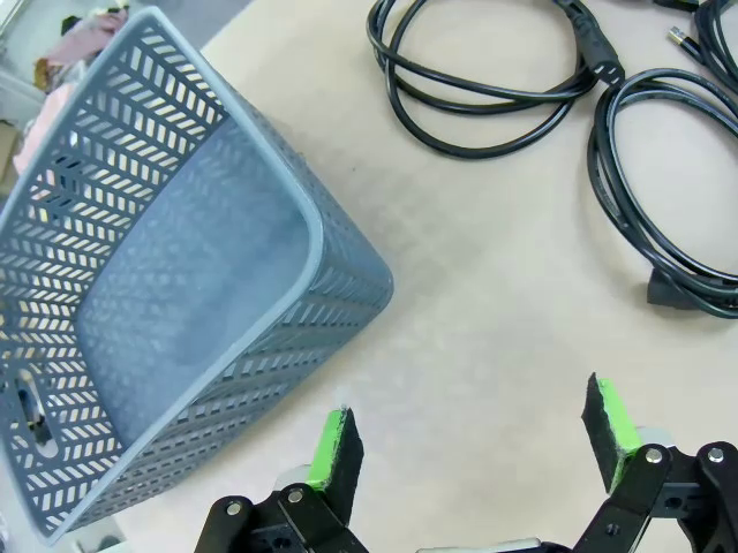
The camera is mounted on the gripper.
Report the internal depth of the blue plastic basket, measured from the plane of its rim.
Roughly 12 centimeters.

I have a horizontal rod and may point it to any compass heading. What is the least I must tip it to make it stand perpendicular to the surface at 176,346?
Roughly 90 deg.

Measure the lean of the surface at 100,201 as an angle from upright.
Roughly 3 deg.

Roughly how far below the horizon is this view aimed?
Roughly 70 deg.

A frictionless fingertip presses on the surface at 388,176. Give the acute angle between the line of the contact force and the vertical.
Roughly 0 deg.

